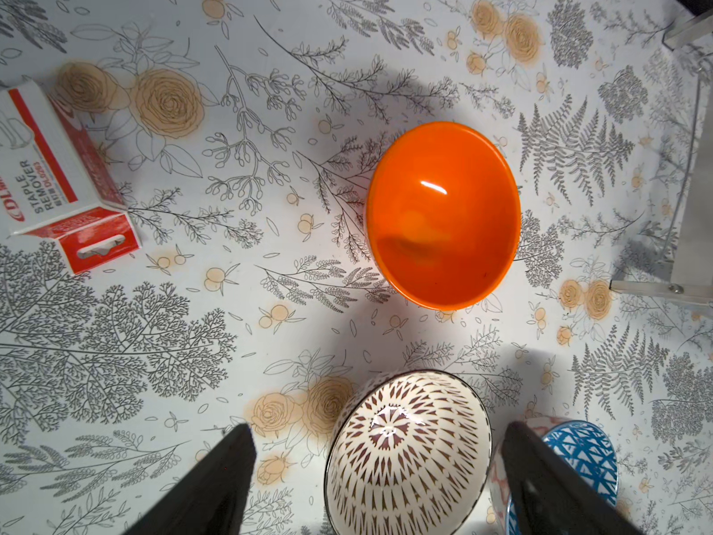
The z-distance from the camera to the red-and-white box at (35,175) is 0.156 m.
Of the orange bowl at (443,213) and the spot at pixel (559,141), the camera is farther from the spot at pixel (559,141).
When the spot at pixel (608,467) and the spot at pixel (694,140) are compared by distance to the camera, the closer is the spot at pixel (608,467).
